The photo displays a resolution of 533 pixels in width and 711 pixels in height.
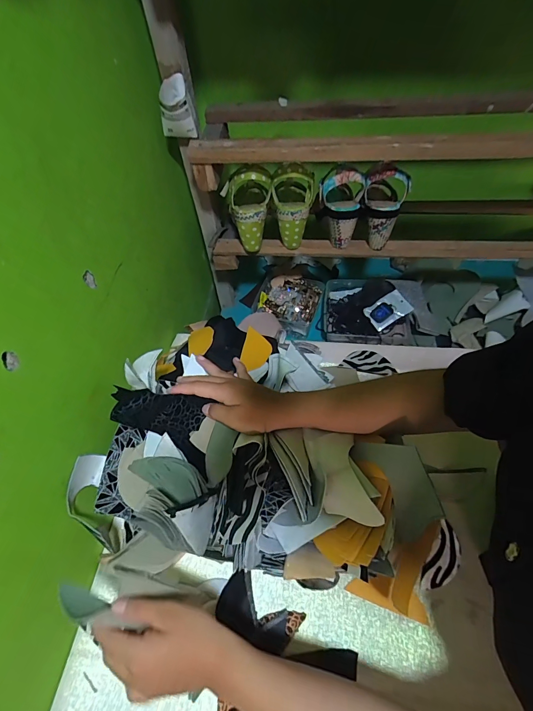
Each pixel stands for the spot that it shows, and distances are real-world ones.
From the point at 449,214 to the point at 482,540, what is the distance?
2.258 feet

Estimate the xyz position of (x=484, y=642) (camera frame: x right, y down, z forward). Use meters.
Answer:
(0.263, 0.346, 0.408)

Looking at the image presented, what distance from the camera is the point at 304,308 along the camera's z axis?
877 millimetres

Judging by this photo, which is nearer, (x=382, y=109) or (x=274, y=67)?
(x=382, y=109)

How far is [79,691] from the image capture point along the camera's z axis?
41.1 centimetres

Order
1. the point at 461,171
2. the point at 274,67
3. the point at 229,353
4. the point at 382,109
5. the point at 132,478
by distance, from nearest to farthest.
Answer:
1. the point at 132,478
2. the point at 229,353
3. the point at 382,109
4. the point at 461,171
5. the point at 274,67

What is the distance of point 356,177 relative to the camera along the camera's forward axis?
583 millimetres

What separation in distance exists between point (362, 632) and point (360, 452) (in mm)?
238

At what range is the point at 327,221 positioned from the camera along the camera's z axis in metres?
0.69

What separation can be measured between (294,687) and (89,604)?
20.3 centimetres

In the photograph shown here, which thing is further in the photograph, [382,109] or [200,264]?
[200,264]

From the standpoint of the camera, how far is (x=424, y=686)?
1.294 feet

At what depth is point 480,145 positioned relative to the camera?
0.51 meters

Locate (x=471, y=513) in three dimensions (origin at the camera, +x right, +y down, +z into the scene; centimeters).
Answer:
(30.0, 23.0, 49.5)

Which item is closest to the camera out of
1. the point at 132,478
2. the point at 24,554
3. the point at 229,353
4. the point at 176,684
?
the point at 176,684

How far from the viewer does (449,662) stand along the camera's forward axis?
1.324ft

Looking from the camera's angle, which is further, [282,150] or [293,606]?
[282,150]

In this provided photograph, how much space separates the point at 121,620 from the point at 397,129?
0.84 metres

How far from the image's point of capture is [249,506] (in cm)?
36.6

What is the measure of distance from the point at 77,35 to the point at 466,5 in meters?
0.49

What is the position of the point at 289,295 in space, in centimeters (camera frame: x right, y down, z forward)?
(5.9, -15.4, 86.4)

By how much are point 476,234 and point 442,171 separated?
24.7 cm

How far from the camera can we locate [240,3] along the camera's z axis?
633mm
